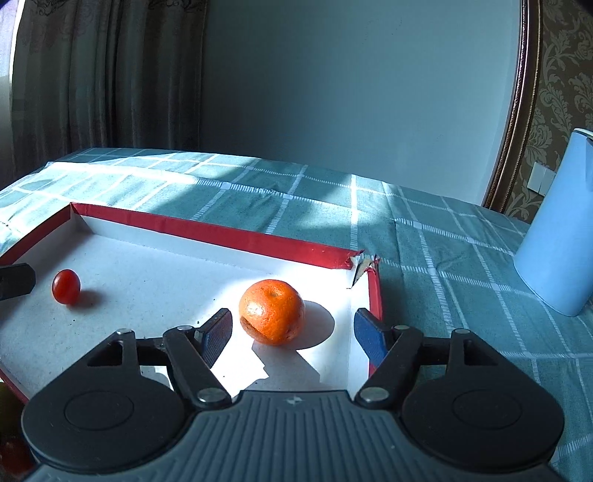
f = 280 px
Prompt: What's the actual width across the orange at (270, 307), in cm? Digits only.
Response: 4.2

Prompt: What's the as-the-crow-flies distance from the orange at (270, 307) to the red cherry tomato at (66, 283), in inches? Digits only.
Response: 6.5

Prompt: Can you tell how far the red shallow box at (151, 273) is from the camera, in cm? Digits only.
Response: 21.6

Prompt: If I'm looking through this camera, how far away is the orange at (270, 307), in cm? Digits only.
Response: 16.5

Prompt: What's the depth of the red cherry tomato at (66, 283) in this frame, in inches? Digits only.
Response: 6.4

